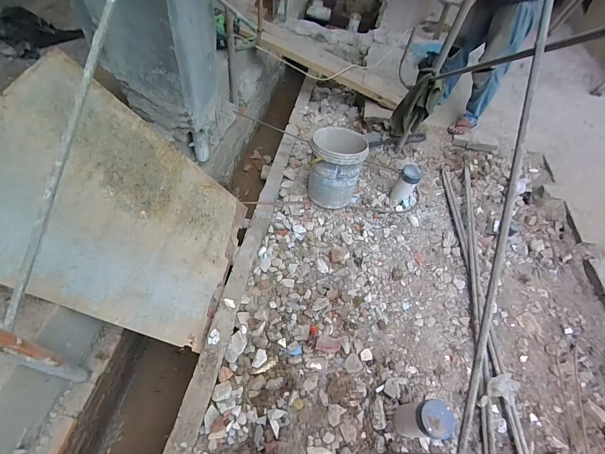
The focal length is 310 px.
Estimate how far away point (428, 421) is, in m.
1.102
